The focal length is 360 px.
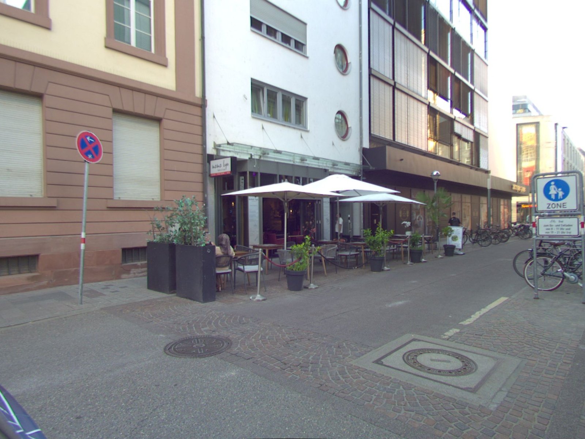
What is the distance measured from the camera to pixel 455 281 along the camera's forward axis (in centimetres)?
880

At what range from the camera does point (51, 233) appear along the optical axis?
311 inches

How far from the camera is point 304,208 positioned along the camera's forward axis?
1537 cm

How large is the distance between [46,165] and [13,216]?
1202mm

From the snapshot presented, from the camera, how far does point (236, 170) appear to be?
10226mm

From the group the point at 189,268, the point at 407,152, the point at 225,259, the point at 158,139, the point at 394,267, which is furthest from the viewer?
the point at 407,152

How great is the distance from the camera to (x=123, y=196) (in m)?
9.23

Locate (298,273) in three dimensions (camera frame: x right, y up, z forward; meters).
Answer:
(0.12, -1.09, 7.55)

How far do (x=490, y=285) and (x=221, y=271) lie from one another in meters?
6.00

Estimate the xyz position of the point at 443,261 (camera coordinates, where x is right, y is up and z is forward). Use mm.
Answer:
(5476, -1490, 13203)

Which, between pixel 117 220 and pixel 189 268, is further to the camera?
pixel 117 220

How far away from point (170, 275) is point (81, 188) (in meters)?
3.19

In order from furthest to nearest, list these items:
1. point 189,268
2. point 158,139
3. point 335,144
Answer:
point 335,144, point 158,139, point 189,268

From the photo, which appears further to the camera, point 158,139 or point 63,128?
point 158,139

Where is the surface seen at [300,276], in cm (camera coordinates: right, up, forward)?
(17, -114, 754)

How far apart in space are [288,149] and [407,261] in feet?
19.3

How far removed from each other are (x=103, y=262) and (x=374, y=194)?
836 centimetres

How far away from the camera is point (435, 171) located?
1745cm

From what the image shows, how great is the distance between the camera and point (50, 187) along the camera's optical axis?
793 centimetres

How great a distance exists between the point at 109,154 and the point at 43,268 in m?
2.86

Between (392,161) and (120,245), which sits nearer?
(120,245)

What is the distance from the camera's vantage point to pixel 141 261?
9510 mm

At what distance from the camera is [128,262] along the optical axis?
932 centimetres
